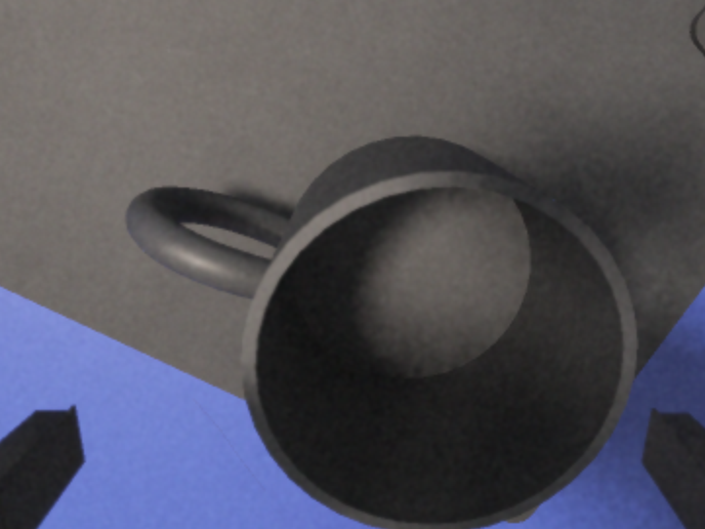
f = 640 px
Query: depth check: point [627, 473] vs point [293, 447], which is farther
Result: point [627, 473]
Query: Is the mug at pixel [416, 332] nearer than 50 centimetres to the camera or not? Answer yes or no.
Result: yes
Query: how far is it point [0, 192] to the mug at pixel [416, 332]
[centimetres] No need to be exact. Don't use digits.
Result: fourteen centimetres
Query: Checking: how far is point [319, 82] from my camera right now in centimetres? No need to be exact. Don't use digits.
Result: twenty centimetres
